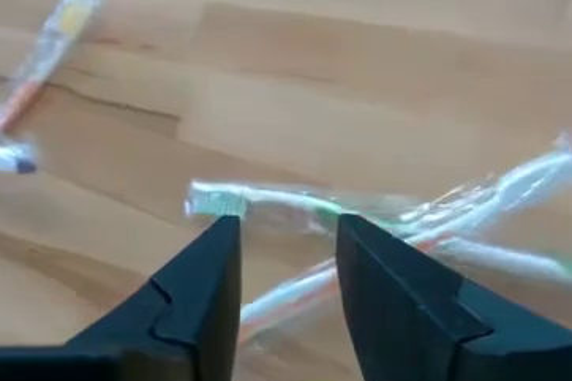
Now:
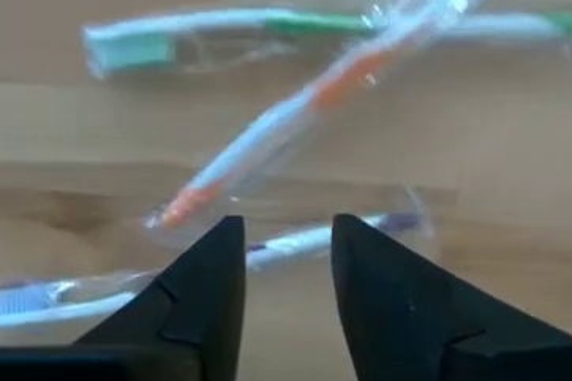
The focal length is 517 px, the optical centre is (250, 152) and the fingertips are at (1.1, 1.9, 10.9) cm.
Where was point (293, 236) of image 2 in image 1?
out of view
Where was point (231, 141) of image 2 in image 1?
[268, 295]
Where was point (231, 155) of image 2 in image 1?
[263, 304]
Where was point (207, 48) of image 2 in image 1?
[272, 217]
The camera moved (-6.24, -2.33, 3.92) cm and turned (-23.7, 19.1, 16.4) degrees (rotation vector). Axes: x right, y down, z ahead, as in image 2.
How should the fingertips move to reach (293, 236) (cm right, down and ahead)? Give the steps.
In image 1: out of view, so can't triangulate
Depth ≈ 20.6 cm
Right of the camera = (x - centre x) × depth / focal length = (293 - 250) × 20.6 / 517 = 1.7 cm
Down from the camera = (y - centre y) × depth / focal length = (236 - 152) × 20.6 / 517 = 3.3 cm
From the fingertips = (right, down, depth) - fingertips = (1.7, 3.3, 20.6) - (1.1, 1.9, 10.9) = (0.6, 1.4, 9.7) cm
Between the fingers? no
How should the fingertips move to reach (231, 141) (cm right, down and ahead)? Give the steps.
In image 1: (268, 295)
Lens distortion: small
Without the rotation = (268, 295) rotated by (23.7, -19.1, -16.4) degrees = (102, 94)
Shift in x = 102 - 231 = -129 px
Pixels from centre = 102 - 250 = -148 px
Depth = (focal length × move right - pixels from centre × move ahead) / shift = (517 × (-6.24) - (-148) × 3.92) / (-129) = (-3226.08 - (-580.16)) / (-129) = -2645.92 / (-129) = 20.5 cm
Right of the camera = (x - centre x) × depth / focal length = (231 - 250) × 20.5 / 517 = -0.8 cm
Down from the camera = (y - centre y) × depth / focal length = (141 - 152) × 20.5 / 517 = -0.4 cm
From the fingertips = (right, down, depth) - fingertips = (-0.8, -0.4, 20.5) - (1.1, 1.9, 10.9) = (-1.9, -2.3, 9.6) cm
Between the fingers? no
